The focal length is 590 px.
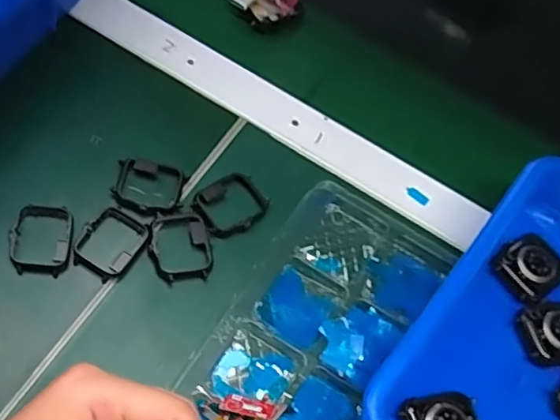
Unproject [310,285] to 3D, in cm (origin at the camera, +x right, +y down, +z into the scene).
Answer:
(1.6, 5.0, 38.1)

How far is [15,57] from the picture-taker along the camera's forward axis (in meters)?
0.40

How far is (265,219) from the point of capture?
0.40 metres

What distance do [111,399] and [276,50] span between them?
359 mm

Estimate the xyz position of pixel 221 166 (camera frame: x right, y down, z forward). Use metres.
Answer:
(-0.043, -0.027, 0.412)

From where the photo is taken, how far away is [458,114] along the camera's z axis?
55.8 centimetres

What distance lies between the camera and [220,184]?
1.323ft

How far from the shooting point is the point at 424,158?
56.1 cm

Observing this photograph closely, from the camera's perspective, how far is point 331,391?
0.35m

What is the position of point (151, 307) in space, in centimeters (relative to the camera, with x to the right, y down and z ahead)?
(-8.0, 6.0, 35.0)

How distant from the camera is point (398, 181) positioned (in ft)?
1.46

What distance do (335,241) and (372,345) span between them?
2.86 inches

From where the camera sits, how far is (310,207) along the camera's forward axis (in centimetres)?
40.5

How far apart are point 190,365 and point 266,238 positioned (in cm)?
10.3

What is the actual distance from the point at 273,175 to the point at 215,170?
4.0 cm

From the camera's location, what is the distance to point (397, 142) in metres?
0.55
